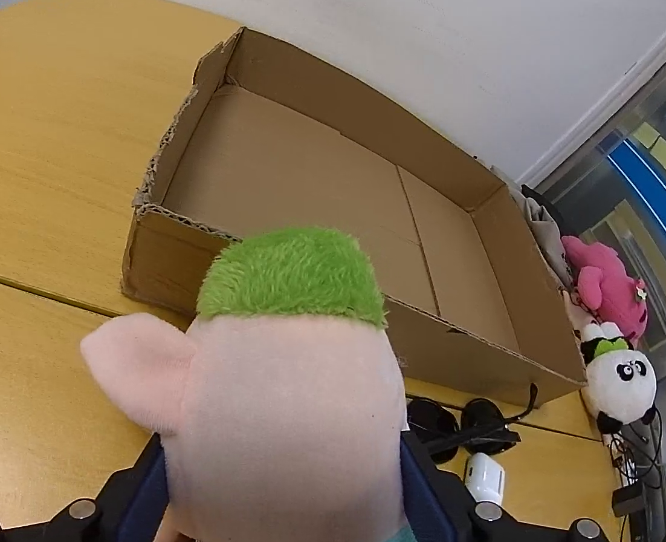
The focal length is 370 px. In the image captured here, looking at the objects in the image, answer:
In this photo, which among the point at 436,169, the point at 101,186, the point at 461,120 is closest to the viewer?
the point at 101,186

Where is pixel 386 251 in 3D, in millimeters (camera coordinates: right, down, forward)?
(53, -20, 364)

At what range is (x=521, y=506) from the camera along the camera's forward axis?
279mm

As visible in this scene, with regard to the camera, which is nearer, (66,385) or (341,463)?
(341,463)

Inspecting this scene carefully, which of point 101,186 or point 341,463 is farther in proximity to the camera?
point 101,186

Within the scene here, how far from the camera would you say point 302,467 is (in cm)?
8.7

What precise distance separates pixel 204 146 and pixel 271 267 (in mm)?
238

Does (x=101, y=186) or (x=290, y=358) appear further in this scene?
(x=101, y=186)

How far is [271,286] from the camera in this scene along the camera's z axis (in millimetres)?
111

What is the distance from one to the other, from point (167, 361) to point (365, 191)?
1.123ft

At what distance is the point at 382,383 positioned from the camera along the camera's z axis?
4.18 inches

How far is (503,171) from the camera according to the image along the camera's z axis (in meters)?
1.055

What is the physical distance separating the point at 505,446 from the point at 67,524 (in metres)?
0.337

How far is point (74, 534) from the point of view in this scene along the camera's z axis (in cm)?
4.8

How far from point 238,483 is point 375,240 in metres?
0.298

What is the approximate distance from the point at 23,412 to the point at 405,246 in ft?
1.194

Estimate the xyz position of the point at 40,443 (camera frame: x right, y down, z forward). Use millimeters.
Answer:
(-135, 75, 117)

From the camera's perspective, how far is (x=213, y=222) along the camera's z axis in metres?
0.254

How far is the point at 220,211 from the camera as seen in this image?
26.5cm

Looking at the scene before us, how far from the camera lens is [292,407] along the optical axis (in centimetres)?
9.2

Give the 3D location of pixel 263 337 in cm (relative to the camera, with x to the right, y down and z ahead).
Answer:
(-2.0, 1.9, 10.3)

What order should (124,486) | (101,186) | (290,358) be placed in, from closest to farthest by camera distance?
1. (124,486)
2. (290,358)
3. (101,186)

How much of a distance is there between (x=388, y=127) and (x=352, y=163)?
0.080 metres
